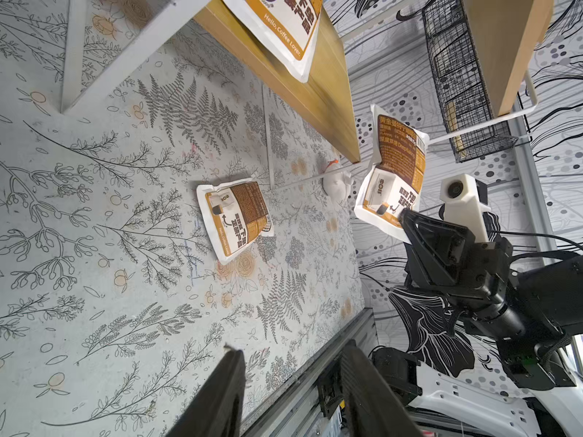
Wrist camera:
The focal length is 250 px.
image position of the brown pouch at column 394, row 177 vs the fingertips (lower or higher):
Higher.
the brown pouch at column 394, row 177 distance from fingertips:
0.185 m.
